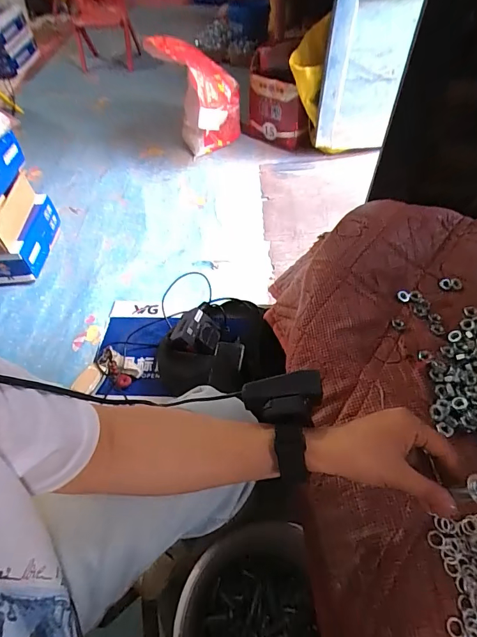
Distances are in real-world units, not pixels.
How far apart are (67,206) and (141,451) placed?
1.381 meters

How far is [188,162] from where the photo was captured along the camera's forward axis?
1603 millimetres

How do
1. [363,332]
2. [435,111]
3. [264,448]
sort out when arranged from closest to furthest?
[264,448] → [363,332] → [435,111]

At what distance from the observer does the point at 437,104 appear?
25.73 inches

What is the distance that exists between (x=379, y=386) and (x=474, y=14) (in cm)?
56.4

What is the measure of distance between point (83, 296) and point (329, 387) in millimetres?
959

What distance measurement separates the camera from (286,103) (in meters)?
1.511

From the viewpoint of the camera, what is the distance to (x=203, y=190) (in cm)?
150.5

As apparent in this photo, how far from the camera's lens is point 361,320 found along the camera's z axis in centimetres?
48.2

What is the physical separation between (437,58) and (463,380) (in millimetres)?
515

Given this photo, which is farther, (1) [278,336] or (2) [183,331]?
(2) [183,331]

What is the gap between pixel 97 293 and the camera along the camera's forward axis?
1193 mm

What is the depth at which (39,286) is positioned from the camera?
119.7cm

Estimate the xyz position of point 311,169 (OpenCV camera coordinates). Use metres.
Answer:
(0.294, -0.597, 1.528)

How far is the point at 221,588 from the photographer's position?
2.261 feet

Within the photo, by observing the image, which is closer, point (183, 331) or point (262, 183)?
point (183, 331)

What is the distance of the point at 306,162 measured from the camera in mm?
1559

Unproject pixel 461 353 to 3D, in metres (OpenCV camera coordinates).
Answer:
(0.265, 0.041, 0.452)

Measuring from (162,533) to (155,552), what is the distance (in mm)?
22

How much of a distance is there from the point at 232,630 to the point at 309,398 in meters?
0.570

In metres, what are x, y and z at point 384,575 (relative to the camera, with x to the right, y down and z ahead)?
(0.129, 0.227, 0.340)

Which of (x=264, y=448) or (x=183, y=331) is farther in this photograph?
(x=183, y=331)

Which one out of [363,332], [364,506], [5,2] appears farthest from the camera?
[5,2]
